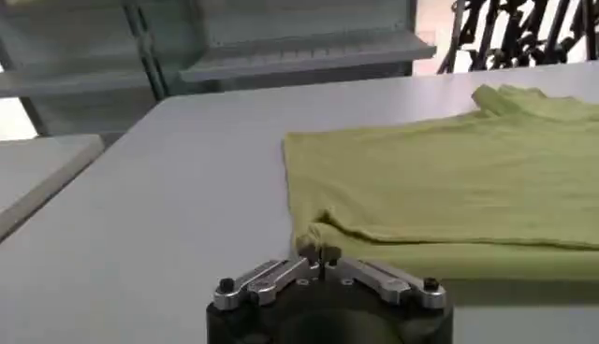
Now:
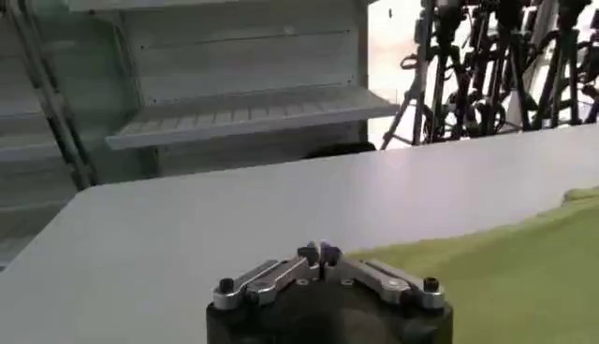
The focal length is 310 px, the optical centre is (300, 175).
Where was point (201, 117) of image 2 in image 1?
[256, 57]
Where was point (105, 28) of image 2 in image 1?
out of view
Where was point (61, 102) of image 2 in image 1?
[149, 41]
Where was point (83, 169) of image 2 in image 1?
[165, 96]
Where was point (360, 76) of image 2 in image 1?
[408, 21]
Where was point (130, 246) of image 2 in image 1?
[195, 127]
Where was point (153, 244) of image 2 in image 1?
[209, 127]
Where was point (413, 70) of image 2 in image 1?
[467, 10]
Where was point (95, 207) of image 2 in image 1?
[174, 108]
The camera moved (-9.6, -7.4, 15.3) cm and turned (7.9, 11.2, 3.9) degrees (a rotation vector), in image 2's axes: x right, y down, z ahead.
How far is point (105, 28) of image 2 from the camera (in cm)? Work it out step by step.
In image 1: out of view, so can't triangulate
Estimated depth ≈ 100.3 cm
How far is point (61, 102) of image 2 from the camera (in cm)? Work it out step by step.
In image 1: (149, 41)
Lens distortion: small
Corrected for the turn = (149, 41) rotated by (-7.9, -11.2, -3.9) degrees = (67, 89)
Disparity in y = 89 − 102 = -13 px
Pixels from centre = 89 − 175 = -86 px
Depth = (focal length × move down − pixels from centre × move ahead) / disparity = (310 × (-7.4) − (-86) × 15.3) / (-13) = (-2294 − (-1315.8)) / (-13) = -978.2 / (-13) = 75.2 cm
